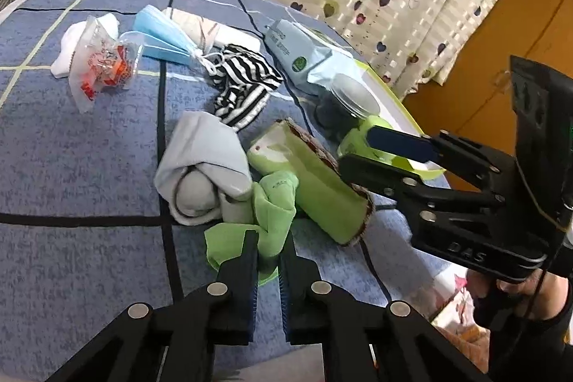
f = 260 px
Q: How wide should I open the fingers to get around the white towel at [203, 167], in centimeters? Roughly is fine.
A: Probably around 6 cm.
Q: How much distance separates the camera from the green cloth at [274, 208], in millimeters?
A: Somewhere near 111 mm.
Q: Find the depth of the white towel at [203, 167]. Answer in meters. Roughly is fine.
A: It's roughly 0.14 m from the lens.
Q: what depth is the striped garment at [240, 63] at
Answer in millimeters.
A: Close to 236 mm.
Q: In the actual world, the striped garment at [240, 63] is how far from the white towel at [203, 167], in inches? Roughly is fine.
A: Approximately 6 in.
